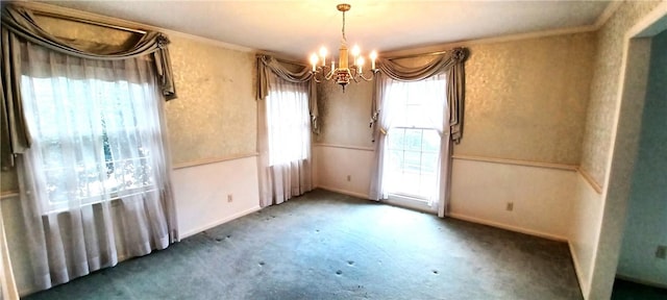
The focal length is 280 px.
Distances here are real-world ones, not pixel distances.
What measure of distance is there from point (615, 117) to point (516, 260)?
5.04 feet

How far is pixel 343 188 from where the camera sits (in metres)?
4.99

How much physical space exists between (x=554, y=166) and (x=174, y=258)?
417cm

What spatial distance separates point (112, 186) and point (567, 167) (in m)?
4.67

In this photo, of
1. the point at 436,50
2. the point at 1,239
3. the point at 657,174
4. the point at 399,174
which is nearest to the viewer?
the point at 1,239

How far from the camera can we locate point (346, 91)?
4.67 metres

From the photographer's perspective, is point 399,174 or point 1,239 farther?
point 399,174

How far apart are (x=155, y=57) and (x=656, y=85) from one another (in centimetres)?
437

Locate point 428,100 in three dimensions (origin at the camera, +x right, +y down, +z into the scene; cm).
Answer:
(132, -68, 388)

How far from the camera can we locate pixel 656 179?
2.29 meters

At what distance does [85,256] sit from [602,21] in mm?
5123

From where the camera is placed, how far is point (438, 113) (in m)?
3.82

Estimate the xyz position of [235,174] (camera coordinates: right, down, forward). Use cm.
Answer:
(-133, 33, 381)

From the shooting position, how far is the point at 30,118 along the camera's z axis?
7.07 feet

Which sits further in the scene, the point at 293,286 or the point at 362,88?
the point at 362,88

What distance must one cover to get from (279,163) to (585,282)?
3.69 metres

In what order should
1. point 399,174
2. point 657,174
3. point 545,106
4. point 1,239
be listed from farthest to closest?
point 399,174, point 545,106, point 657,174, point 1,239

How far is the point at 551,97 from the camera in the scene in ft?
10.2

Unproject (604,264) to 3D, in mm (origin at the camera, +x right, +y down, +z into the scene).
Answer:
(1978, 831, 2047)

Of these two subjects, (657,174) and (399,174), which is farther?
(399,174)

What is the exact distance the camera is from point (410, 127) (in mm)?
4145

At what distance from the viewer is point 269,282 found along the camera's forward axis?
2.42 m

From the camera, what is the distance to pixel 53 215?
231 cm
